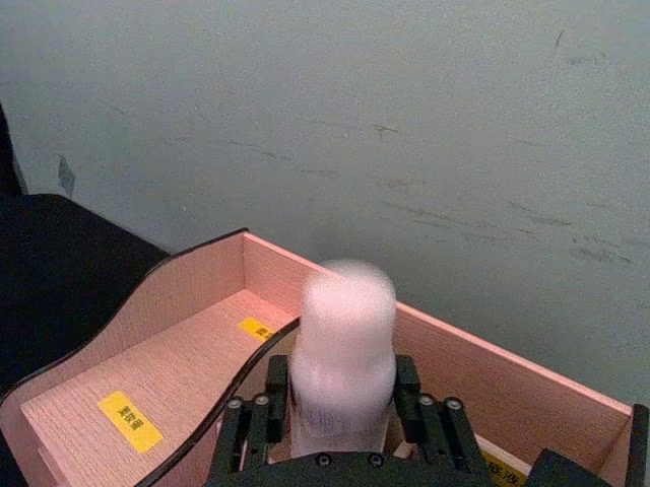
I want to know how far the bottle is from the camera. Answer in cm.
Roughly 13.2 centimeters.
